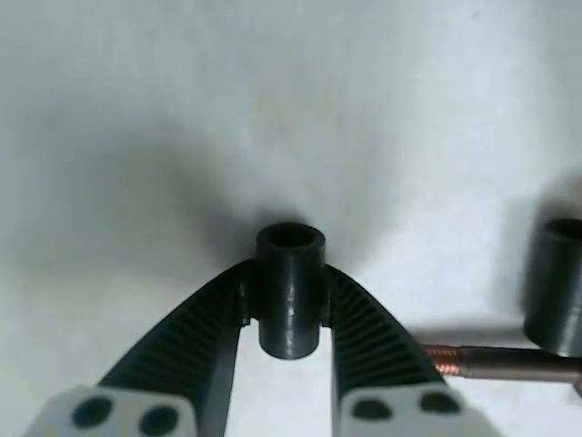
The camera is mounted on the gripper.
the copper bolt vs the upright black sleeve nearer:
the upright black sleeve
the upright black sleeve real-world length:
4.4 cm
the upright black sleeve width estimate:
2.0 cm
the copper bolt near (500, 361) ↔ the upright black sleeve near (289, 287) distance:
8.6 cm
